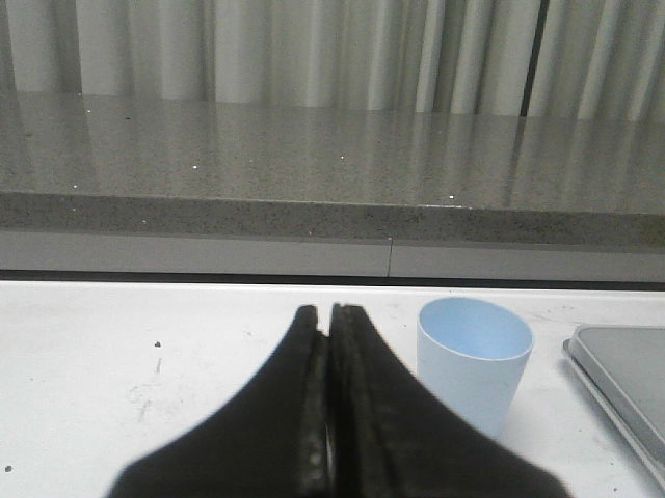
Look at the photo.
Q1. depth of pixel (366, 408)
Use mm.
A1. Maybe 77mm.

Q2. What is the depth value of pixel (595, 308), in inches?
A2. Approximately 21.3in.

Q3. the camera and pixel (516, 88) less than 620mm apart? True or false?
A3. false

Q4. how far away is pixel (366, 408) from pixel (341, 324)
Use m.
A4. Somewhere around 0.035m.

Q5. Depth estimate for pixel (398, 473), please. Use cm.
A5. It's 6.0cm away.

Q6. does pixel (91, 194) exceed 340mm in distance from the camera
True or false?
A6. true

